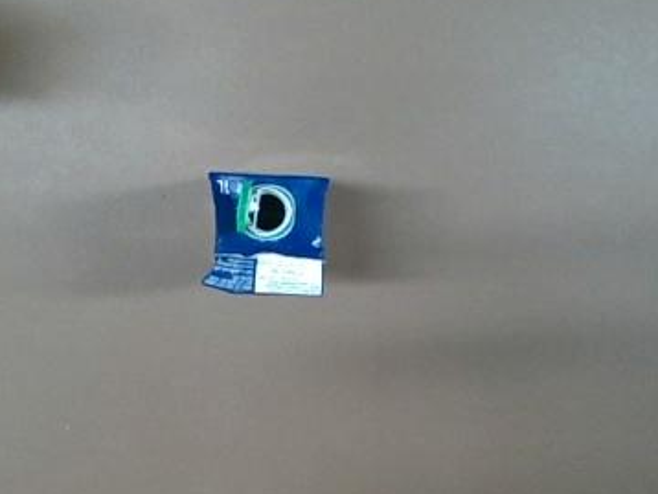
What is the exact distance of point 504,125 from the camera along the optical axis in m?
0.619

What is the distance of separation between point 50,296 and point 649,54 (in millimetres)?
543

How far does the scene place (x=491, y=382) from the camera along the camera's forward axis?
644mm

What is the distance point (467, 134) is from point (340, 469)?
31.5 cm

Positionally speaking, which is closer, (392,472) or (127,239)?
(127,239)

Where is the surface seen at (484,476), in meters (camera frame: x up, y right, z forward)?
(-0.211, 0.141, 0.653)

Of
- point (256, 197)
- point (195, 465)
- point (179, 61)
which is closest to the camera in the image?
point (256, 197)

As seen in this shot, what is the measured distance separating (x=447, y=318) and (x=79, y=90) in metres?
0.370

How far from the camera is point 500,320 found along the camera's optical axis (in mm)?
638

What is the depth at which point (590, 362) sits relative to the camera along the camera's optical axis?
0.648m

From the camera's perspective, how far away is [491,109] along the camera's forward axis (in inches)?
24.29

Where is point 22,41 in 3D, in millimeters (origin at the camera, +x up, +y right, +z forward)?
(171, -255, 582)

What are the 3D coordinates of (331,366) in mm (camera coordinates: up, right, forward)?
(-107, 2, 632)

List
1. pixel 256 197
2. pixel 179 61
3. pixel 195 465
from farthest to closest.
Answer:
1. pixel 195 465
2. pixel 179 61
3. pixel 256 197

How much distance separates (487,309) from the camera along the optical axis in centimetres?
63.6

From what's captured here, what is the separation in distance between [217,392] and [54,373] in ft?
0.490

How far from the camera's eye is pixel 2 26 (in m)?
0.580

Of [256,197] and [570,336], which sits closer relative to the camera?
[256,197]

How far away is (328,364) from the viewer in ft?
2.072

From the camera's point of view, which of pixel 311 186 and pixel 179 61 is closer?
pixel 311 186

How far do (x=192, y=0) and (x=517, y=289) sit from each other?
0.366 m

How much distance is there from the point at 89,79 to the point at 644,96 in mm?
460

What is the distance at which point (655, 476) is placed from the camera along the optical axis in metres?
0.664
